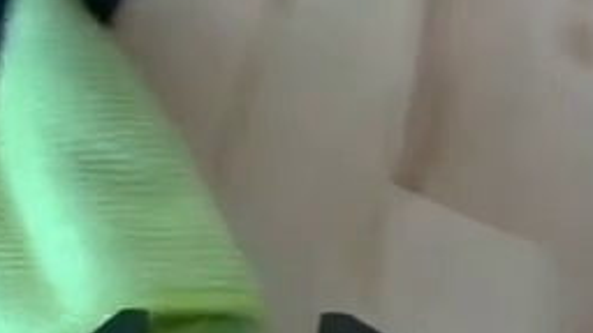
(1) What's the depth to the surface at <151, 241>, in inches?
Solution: 5.1in.
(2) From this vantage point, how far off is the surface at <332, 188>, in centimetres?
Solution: 18.3cm.
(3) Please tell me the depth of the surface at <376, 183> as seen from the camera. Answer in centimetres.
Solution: 18.9cm.
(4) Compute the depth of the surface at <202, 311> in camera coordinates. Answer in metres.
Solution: 0.125m.
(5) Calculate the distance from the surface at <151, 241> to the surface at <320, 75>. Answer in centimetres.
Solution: 8.6cm.
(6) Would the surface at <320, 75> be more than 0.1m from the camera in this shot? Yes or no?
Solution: Yes.
